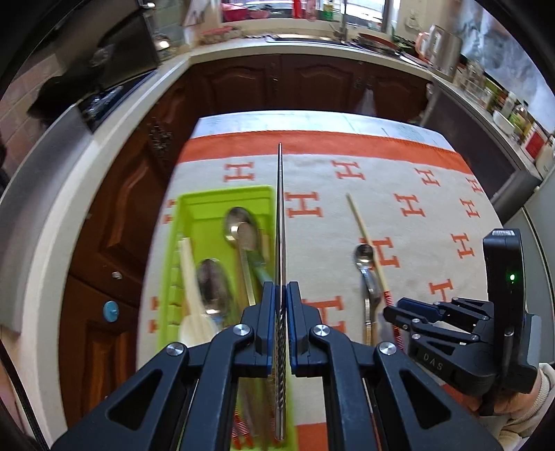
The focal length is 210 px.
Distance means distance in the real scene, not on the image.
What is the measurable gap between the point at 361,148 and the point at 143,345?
0.464m

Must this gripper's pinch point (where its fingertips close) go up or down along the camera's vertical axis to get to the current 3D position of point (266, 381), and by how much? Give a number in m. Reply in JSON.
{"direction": "down", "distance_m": 0.109}

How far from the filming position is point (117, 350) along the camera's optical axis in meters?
0.263

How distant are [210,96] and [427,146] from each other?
820mm

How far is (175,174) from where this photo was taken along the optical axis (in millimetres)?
326

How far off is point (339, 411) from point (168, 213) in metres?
0.309

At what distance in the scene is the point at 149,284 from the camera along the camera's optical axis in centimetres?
22.9

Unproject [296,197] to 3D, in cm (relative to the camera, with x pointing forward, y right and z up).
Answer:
(29.5, 2.9, 5.2)

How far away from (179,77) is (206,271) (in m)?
0.716

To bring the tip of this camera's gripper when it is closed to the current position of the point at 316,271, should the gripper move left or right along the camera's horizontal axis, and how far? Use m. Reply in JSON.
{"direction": "right", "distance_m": 0.046}

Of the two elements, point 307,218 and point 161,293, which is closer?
point 161,293

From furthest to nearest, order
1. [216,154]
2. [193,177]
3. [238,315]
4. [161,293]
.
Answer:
[216,154]
[193,177]
[238,315]
[161,293]

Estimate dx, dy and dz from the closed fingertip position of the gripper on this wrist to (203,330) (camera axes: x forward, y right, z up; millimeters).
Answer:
(58, -72, -60)

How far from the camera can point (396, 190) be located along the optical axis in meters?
0.305

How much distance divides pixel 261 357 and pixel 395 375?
1.98 inches

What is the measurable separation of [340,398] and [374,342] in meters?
0.183

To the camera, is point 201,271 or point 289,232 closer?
point 201,271

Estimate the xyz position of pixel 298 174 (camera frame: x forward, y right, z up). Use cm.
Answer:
(31.9, 3.4, 9.4)

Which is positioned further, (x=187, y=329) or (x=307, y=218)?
(x=307, y=218)

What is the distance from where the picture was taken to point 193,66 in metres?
0.592

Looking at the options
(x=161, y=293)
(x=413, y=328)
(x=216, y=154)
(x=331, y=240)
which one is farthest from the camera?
(x=216, y=154)

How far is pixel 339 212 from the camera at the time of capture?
282mm

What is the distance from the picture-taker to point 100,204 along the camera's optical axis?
26.5 cm

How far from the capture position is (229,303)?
20.5 centimetres

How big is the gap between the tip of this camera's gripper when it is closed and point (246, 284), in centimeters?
9.6

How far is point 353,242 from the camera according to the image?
25.8cm

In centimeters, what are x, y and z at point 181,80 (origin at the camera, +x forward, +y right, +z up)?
(56.1, -33.9, 55.6)
